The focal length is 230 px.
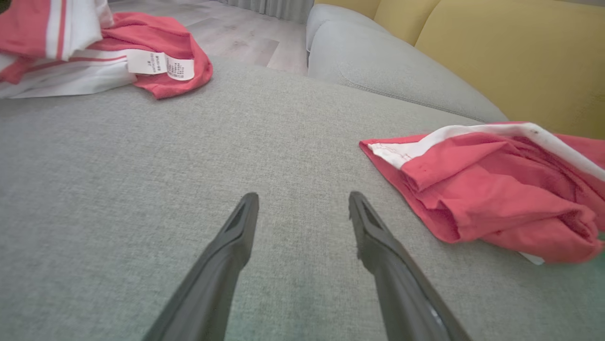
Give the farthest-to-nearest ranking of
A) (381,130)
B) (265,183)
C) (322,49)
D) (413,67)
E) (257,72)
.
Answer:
(322,49)
(413,67)
(257,72)
(381,130)
(265,183)

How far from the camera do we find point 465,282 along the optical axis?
0.149 m

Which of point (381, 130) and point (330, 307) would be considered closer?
point (330, 307)

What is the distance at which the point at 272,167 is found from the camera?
18.1cm

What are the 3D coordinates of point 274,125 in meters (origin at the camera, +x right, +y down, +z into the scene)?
(-0.028, -0.054, 0.223)

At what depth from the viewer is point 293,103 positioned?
0.267 m

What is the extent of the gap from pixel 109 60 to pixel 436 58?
1.387 meters

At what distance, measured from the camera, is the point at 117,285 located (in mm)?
108

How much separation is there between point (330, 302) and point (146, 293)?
0.093 metres

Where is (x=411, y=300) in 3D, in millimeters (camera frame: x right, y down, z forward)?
(28, 31, 60)

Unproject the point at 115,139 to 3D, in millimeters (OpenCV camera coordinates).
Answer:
(-139, -31, 167)

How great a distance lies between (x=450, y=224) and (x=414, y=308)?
0.138 metres

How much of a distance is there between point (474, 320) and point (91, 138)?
11.17 inches

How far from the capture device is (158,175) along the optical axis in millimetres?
153

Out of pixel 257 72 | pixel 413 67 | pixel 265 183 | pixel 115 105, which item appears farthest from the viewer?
pixel 413 67

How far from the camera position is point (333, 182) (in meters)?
0.183

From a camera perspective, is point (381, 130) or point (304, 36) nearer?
point (381, 130)

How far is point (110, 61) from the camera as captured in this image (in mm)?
209

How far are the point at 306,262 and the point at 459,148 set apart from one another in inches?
6.39

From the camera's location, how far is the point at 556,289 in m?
0.161

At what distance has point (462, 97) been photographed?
628 millimetres
